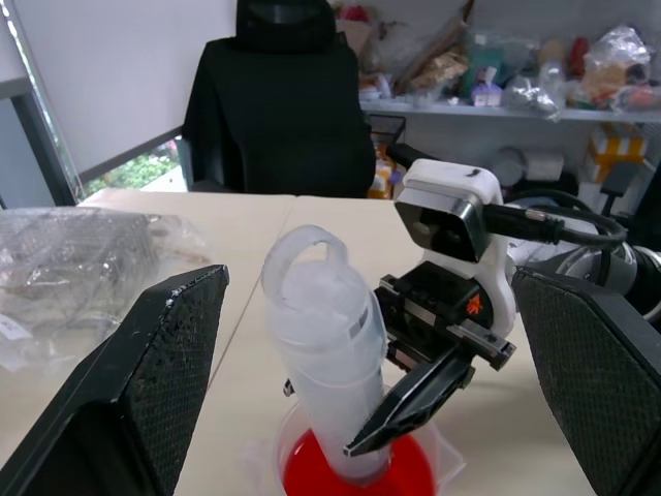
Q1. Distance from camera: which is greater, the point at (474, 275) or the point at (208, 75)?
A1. The point at (208, 75)

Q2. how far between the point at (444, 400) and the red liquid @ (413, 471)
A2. Approximately 4.8 cm

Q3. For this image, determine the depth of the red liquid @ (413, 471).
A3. Approximately 21.3 cm

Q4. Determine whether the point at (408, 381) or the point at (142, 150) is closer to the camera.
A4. The point at (408, 381)

